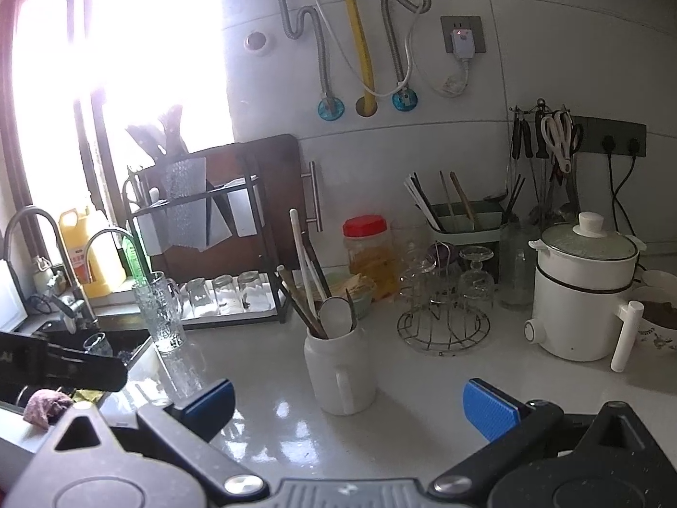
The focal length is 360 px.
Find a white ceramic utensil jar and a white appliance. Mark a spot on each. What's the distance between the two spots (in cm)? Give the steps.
White ceramic utensil jar: at (339, 367), depth: about 44.7 cm
White appliance: at (583, 319), depth: about 45.0 cm
Difference across the image: about 36.7 cm
Depth difference = 45.0 - 44.7 = 0.3 cm
Distance = sqrt(difference across the image^2 + depth difference^2) = sqrt(36.7^2 + 0.3^2) = 36.7 cm
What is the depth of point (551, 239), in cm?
47.7
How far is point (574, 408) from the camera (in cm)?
41.1
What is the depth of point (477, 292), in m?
0.605
